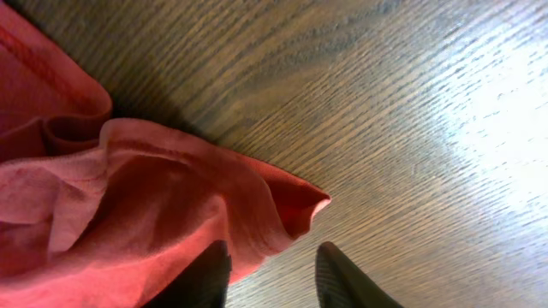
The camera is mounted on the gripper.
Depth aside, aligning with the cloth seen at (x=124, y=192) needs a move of 5 cm left and 2 cm up.
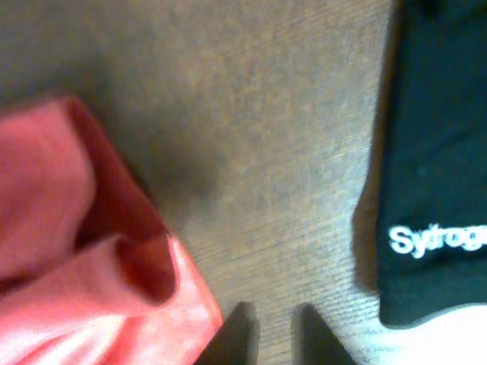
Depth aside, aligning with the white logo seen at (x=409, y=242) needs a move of 5 cm right and 0 cm up.
